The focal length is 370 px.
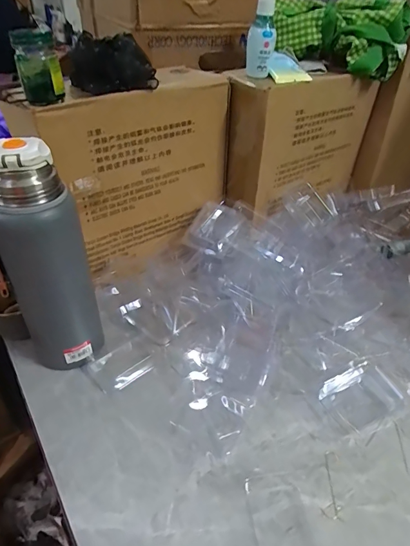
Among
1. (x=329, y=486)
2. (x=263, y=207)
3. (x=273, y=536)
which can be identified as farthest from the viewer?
(x=263, y=207)

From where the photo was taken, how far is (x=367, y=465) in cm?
37.5

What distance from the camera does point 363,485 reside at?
360mm

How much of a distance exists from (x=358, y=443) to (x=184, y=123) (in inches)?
17.80

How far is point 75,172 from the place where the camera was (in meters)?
0.47

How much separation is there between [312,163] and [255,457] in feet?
1.58

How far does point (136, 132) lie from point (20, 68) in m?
0.14

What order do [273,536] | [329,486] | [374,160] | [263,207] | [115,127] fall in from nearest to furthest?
[273,536] → [329,486] → [115,127] → [263,207] → [374,160]

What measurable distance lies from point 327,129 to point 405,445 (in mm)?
481

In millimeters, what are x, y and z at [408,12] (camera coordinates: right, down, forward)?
(306, -392, 555)

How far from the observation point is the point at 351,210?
659mm

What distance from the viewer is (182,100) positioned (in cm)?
49.4

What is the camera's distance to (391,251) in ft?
1.87

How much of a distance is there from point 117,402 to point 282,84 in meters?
0.47

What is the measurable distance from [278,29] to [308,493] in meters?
0.66

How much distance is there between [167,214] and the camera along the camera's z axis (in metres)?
0.58

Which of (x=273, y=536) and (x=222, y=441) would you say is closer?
(x=273, y=536)

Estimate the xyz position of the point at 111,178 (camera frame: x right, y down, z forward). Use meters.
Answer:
(-0.124, -0.126, 0.492)

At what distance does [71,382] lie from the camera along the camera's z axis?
44.3 cm

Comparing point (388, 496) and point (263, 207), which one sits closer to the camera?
point (388, 496)

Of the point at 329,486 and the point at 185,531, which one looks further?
the point at 329,486

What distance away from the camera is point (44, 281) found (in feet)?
1.31

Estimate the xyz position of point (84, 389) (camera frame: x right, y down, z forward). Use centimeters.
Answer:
(-14.2, 13.9, 43.7)
